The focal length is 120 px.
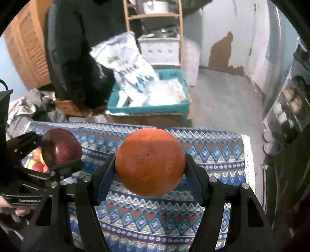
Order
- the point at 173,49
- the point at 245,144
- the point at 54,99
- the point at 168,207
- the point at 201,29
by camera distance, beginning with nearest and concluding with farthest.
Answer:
the point at 168,207, the point at 245,144, the point at 173,49, the point at 201,29, the point at 54,99

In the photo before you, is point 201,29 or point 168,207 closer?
point 168,207

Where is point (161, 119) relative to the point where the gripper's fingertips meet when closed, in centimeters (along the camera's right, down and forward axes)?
(4.8, -6.1, 38.9)

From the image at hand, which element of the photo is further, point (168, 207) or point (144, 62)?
point (144, 62)

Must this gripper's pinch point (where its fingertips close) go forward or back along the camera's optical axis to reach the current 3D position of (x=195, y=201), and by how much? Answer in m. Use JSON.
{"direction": "forward", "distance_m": 0.110}

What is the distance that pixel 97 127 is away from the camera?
385mm

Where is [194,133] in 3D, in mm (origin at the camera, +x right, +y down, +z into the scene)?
(130, 23, 332)

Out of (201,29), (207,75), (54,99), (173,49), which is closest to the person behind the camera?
(173,49)

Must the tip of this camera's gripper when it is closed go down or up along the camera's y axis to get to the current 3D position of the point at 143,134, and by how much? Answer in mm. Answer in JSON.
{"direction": "up", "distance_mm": 28}

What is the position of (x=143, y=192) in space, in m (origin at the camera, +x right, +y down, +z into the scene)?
(-0.006, 0.059, 0.093)

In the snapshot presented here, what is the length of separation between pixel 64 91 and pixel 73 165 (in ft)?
2.31

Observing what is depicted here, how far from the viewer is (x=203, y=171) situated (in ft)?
0.27

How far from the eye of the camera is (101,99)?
2.833ft

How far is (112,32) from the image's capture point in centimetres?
44.2

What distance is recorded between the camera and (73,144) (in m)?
0.13

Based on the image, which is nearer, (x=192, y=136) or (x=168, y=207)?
(x=168, y=207)

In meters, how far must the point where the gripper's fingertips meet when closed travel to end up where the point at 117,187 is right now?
0.23

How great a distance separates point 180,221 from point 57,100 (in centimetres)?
121.8

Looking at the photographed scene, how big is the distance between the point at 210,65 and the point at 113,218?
167.0cm

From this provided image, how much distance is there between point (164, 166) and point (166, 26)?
811mm

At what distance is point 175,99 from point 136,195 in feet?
1.25

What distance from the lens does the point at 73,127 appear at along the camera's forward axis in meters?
0.41

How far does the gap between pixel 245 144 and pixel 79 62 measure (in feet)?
2.47

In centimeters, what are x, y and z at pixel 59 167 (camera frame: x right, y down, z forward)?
(-10.5, 4.9, 10.3)

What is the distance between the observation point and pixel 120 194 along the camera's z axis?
0.901 ft

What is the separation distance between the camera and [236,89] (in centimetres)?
101.5

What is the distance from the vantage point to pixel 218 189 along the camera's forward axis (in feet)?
0.20
